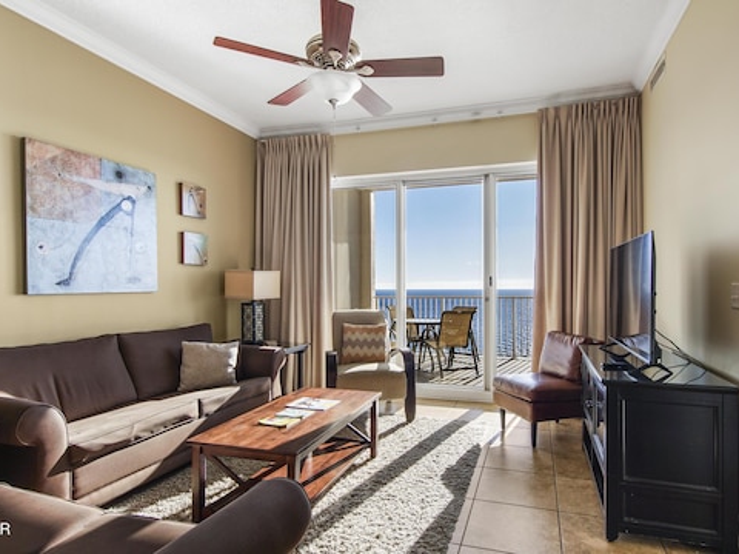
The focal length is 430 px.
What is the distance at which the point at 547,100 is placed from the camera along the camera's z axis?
151 inches

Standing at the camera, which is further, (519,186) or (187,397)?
(519,186)

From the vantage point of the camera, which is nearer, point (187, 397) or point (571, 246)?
point (187, 397)

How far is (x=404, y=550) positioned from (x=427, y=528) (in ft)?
0.66

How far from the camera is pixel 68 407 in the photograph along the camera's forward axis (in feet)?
8.96

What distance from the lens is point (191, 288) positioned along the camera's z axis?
163 inches

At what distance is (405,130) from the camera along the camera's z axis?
14.6 ft

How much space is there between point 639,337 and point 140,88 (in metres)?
4.01

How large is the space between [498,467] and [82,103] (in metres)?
3.75

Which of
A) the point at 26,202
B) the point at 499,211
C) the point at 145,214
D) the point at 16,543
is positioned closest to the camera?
the point at 16,543

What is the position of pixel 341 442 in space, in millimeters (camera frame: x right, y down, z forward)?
(-189, 1177, 3101)

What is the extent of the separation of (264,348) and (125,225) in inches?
55.5

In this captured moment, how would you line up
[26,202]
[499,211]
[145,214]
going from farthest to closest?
[499,211], [145,214], [26,202]

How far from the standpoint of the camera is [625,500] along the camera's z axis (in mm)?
1909

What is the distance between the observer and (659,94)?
2.97 m

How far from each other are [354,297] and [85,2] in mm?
3268

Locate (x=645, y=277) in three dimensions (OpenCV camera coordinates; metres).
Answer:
(1.44, 0.00, 2.12)

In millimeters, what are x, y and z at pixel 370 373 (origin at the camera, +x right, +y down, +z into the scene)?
(22, 804, 3618)

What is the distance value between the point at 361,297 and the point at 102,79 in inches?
116

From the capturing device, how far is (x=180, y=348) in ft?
11.6

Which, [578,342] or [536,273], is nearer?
[578,342]

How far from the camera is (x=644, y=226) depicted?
346 cm

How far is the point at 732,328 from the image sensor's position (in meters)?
1.89
